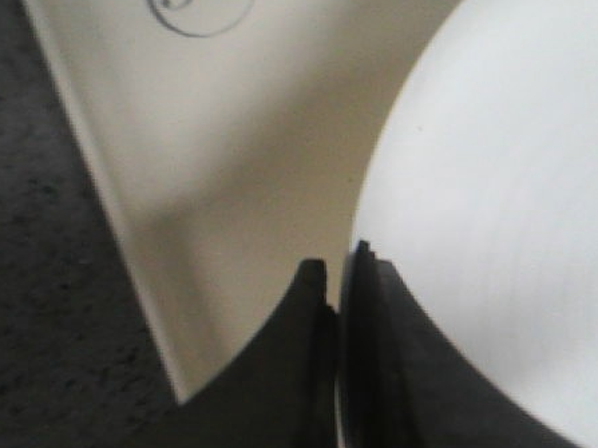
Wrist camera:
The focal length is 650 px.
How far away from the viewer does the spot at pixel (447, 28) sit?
0.16 m
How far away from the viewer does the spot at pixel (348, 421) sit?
0.12 m
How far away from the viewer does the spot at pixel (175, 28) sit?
0.17 m
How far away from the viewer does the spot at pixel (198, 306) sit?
0.17 m
